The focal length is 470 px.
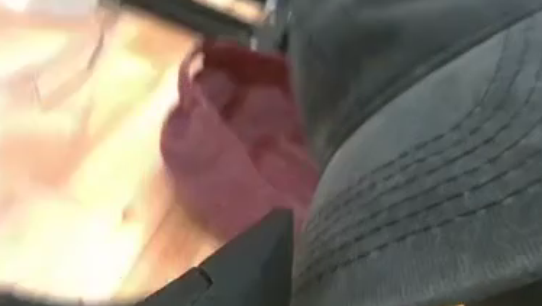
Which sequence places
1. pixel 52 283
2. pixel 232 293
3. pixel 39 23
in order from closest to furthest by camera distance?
pixel 232 293 → pixel 52 283 → pixel 39 23

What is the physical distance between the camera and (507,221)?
0.069 meters

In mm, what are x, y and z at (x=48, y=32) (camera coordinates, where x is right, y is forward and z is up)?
(-226, 513, 124)

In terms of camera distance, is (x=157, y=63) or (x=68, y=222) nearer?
(x=68, y=222)

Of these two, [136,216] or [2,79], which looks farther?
[2,79]

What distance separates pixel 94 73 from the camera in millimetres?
481

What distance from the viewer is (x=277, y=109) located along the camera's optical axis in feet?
1.535

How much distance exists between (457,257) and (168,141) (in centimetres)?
31.1

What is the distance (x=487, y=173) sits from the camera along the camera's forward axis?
0.075m

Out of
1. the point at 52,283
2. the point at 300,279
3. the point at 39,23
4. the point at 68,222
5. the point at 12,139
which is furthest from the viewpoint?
the point at 39,23

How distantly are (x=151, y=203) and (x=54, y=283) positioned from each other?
0.090 meters

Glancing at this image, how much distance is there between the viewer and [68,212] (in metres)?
0.338

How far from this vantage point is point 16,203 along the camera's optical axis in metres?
0.331

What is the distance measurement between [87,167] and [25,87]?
0.110 m

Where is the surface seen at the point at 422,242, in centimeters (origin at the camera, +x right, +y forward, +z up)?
(2.6, 7.7, -1.5)

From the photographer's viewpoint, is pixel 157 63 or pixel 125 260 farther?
pixel 157 63

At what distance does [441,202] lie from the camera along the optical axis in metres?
0.078

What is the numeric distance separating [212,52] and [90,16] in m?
0.228

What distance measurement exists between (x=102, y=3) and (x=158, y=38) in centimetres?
9.0

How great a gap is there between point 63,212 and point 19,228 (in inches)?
1.08

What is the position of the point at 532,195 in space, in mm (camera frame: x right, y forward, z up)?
(41, 68, -7)

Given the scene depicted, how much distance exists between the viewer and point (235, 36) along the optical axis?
0.618 m

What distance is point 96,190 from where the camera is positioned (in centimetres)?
36.1
